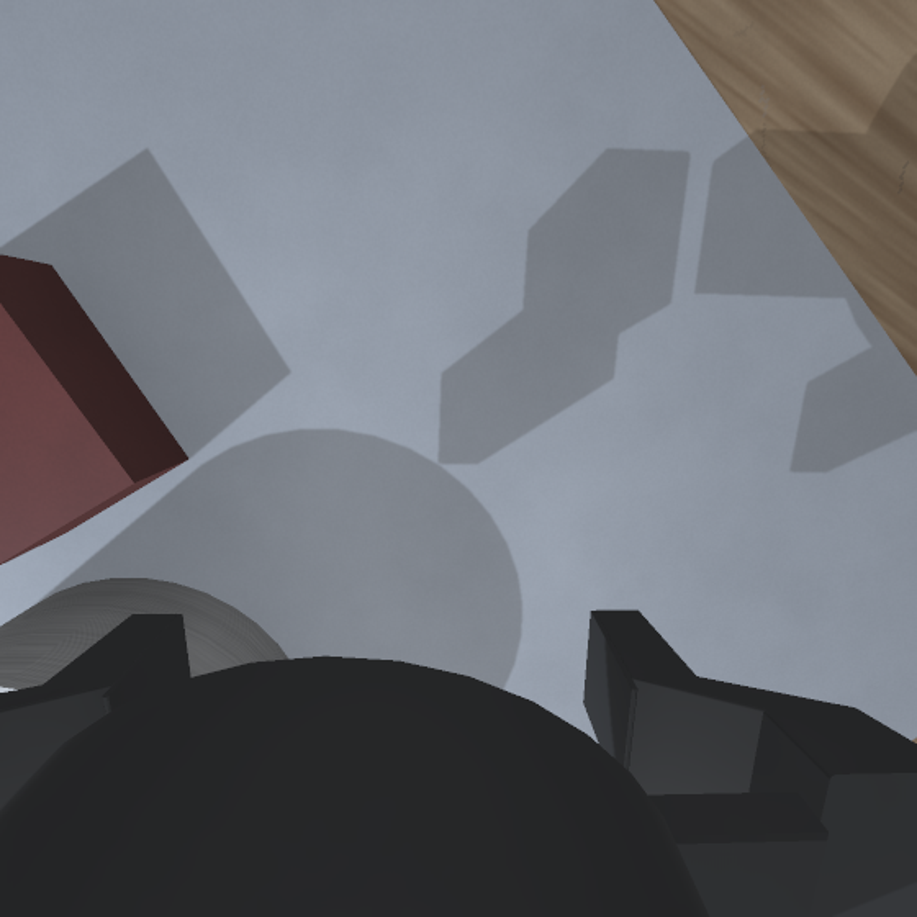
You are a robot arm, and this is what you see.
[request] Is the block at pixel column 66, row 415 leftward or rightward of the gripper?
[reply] Left.
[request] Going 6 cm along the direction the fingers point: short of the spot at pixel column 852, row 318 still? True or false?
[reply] False
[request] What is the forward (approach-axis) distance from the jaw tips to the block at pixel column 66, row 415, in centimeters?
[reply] That'd be 2.3 cm.
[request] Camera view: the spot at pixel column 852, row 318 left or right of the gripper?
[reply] Should be right.
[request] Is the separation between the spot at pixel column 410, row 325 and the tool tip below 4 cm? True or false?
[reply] False
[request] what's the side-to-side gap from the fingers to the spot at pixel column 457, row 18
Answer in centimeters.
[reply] Something like 1.5 cm right.
